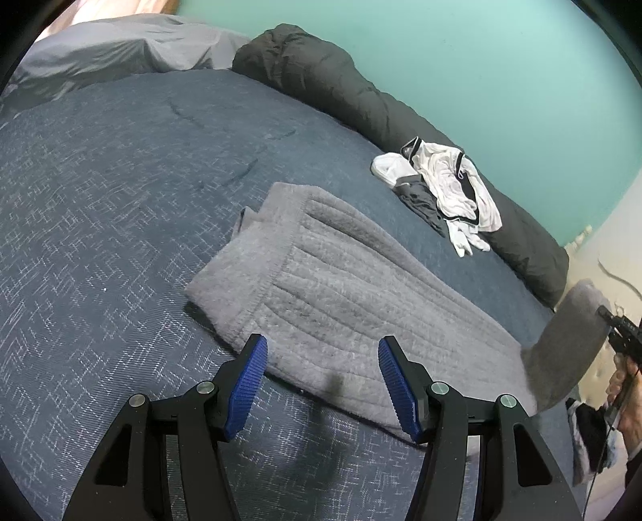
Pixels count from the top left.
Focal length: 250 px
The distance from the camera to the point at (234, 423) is 6.5 centimetres.
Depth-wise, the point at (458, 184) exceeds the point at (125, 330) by 59.2 centimetres.
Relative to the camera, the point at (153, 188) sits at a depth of 18.7 centimetres.
